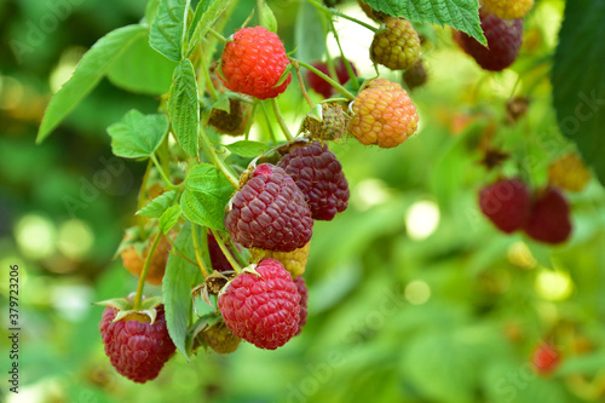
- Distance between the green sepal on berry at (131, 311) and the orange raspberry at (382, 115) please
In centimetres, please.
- In the real scene, the green sepal on berry at (131, 311) and the orange raspberry at (382, 115) are separated by 8.4 cm, point to point.
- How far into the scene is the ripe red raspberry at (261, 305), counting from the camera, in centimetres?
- The range from the camera to the ripe red raspberry at (261, 305) is 23.1 cm.
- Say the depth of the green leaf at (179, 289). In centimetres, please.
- The green leaf at (179, 289) appears at a camera distance of 25.3 cm.
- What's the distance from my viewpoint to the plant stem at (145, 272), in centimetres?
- The z-distance from the camera to the plant stem at (145, 272) is 25.5 cm.
